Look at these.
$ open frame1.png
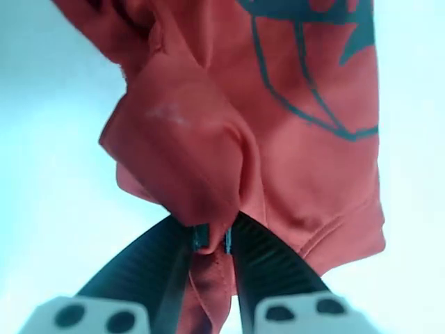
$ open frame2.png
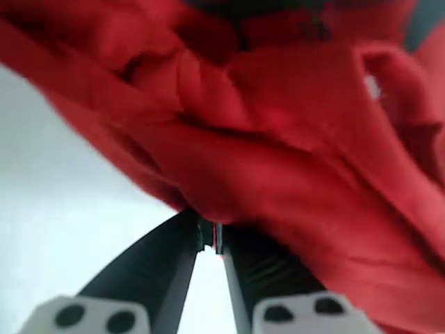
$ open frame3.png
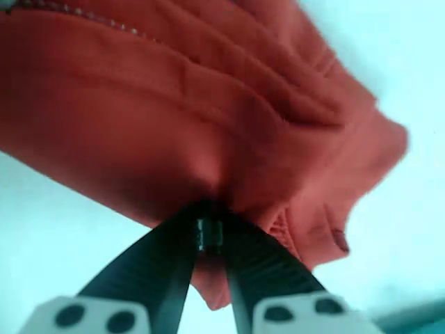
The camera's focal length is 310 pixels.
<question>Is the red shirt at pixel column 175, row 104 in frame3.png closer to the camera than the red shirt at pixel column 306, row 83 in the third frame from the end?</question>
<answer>Yes</answer>
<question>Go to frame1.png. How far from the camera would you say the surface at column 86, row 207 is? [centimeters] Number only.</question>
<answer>17.9</answer>
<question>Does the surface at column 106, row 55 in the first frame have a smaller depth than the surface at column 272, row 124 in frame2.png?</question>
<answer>No</answer>
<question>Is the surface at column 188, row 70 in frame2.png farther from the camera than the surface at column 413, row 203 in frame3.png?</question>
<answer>No</answer>
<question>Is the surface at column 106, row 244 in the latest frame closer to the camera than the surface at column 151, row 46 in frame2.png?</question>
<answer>No</answer>
